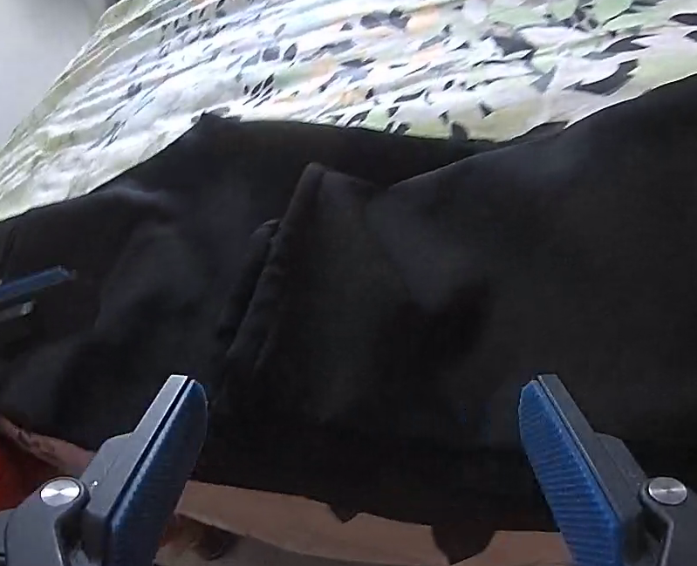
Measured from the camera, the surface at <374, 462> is 201 mm away.
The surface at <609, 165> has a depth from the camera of 182 mm.
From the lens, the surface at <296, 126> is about 320 mm away.
